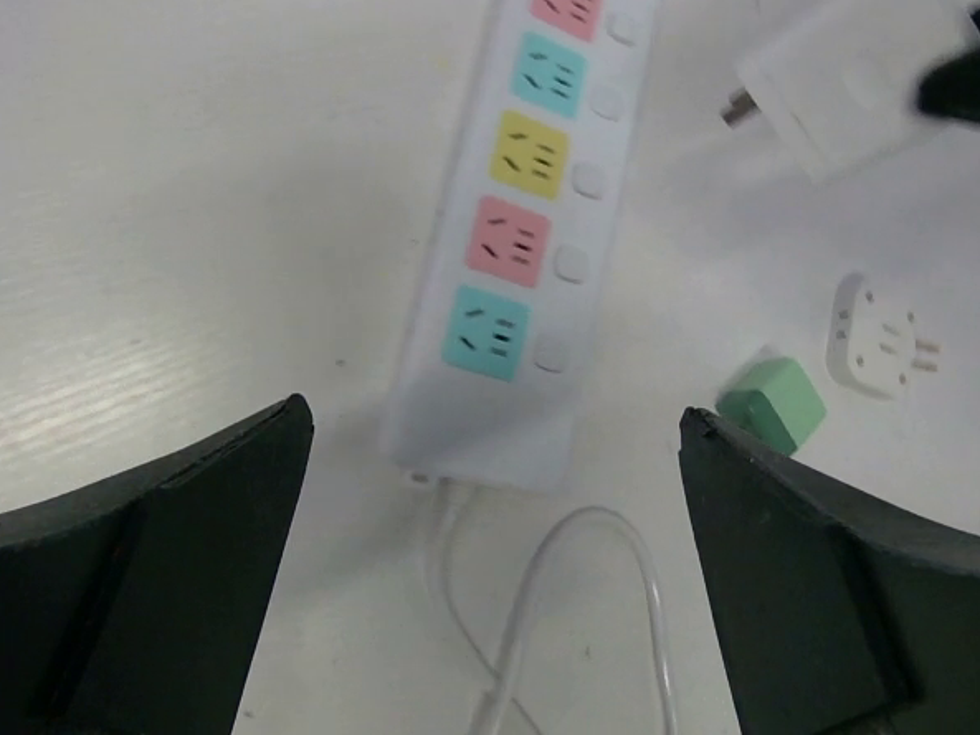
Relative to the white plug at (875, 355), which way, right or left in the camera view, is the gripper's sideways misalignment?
left

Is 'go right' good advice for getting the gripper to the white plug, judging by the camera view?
yes

